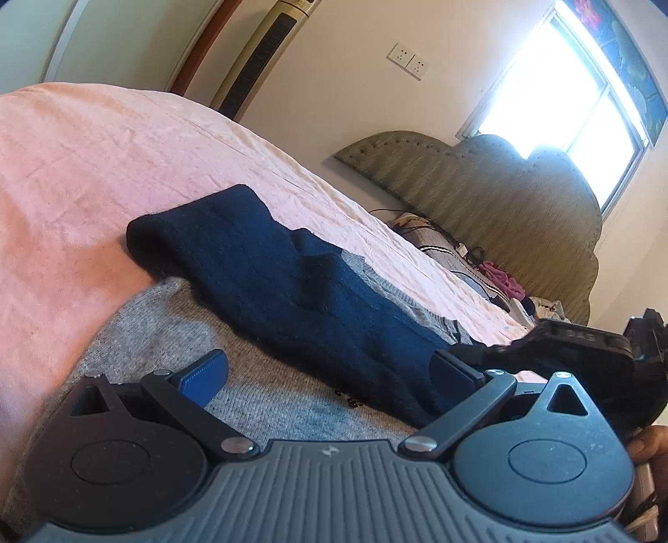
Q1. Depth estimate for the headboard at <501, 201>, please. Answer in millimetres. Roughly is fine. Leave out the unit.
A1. 1273

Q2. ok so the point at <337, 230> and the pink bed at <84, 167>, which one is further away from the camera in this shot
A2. point at <337, 230>

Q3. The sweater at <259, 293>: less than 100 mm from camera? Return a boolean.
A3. false

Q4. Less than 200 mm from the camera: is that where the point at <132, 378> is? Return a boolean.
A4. true

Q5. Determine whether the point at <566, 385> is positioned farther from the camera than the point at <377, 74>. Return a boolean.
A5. false

